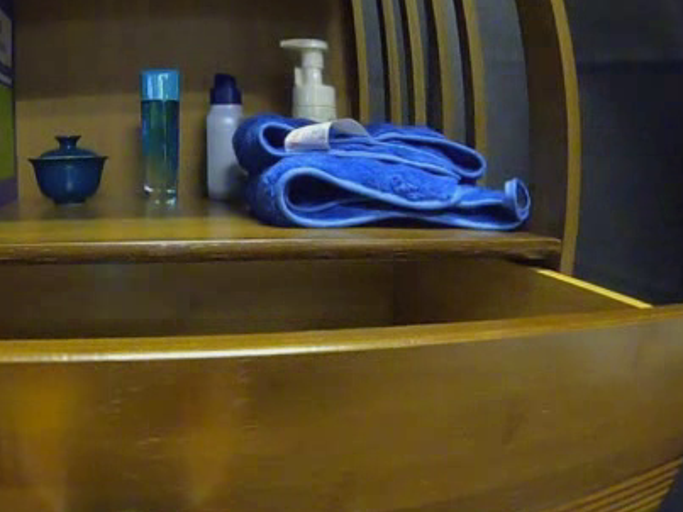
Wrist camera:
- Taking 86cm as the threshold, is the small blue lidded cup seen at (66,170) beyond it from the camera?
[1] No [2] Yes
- [1]
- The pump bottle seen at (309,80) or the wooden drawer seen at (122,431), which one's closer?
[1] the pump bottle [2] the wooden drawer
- [2]
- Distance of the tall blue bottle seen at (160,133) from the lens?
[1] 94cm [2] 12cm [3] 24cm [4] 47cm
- [4]
